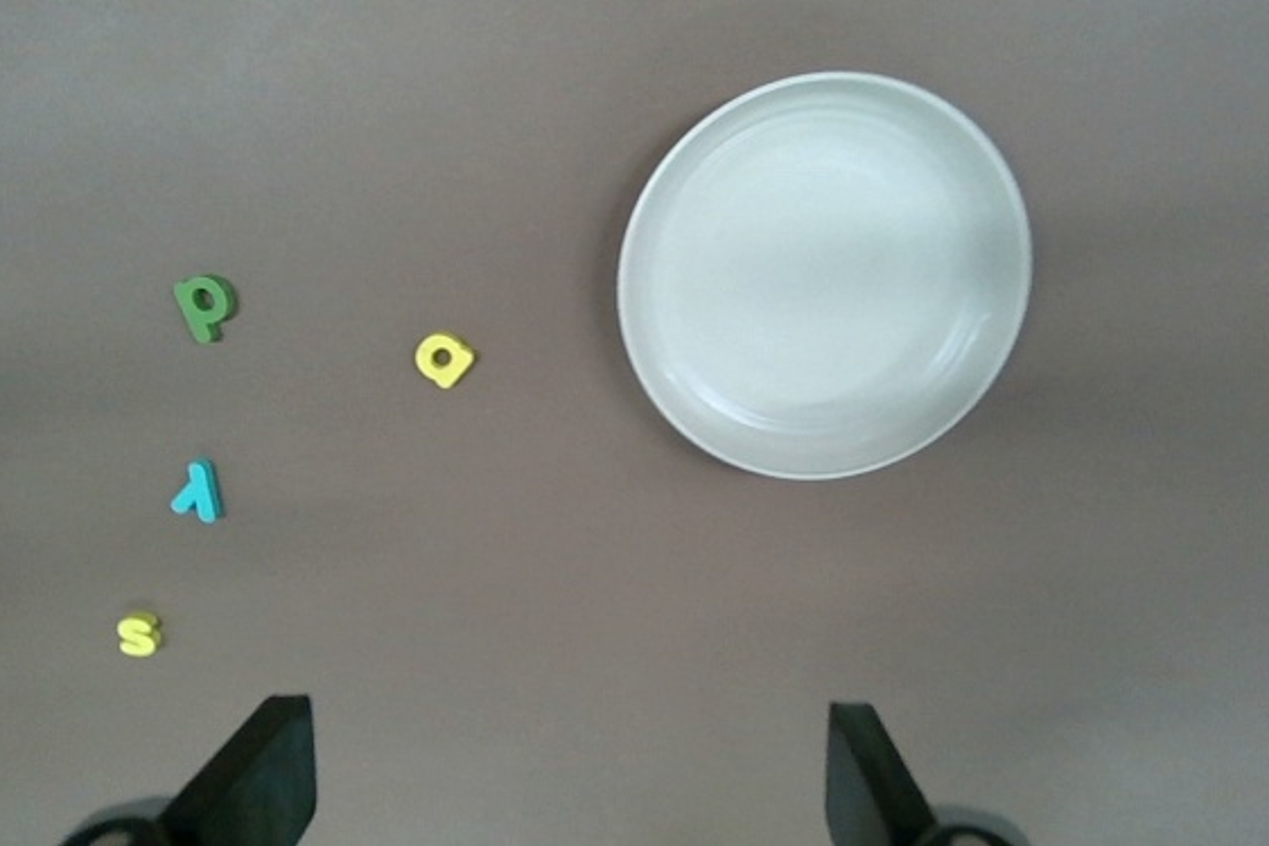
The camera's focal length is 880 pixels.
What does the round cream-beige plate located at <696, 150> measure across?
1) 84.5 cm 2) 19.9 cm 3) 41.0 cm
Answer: 2
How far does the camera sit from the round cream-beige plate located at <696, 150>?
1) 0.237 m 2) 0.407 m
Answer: 2
